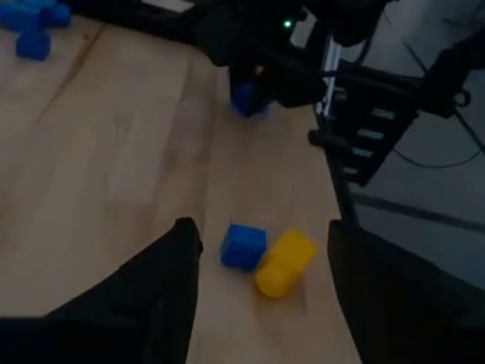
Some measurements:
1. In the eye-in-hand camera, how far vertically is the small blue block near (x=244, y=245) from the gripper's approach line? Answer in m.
0.11 m down.
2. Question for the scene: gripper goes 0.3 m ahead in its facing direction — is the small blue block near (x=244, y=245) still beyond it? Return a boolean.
False
